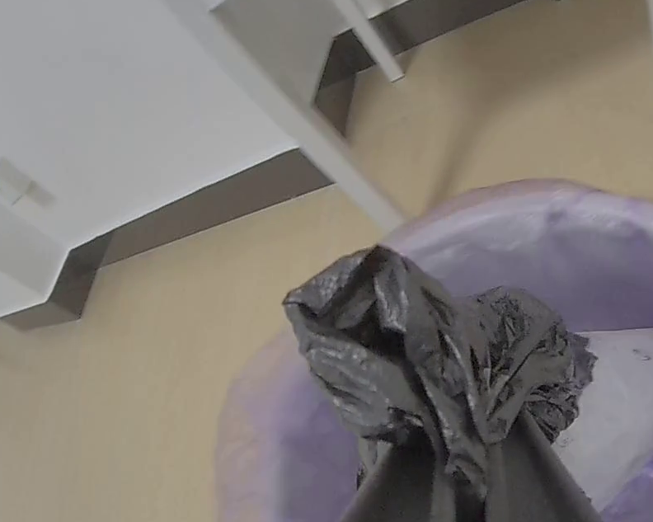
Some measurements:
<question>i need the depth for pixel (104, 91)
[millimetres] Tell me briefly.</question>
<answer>Along the camera's viewing axis, pixel (104, 91) is 585 mm out.</answer>
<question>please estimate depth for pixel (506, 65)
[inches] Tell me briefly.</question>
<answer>Pixel (506, 65) has a depth from the camera of 21.7 in.</answer>
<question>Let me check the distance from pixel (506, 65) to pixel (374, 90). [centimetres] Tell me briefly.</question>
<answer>The estimated distance from pixel (374, 90) to pixel (506, 65) is 25.8 cm.</answer>
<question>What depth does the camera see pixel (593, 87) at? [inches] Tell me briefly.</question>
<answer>Pixel (593, 87) sits 17.1 in from the camera.</answer>
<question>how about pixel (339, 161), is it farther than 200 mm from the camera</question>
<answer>yep</answer>
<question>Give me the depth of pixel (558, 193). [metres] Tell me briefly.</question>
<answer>Pixel (558, 193) is at a depth of 0.158 m.</answer>
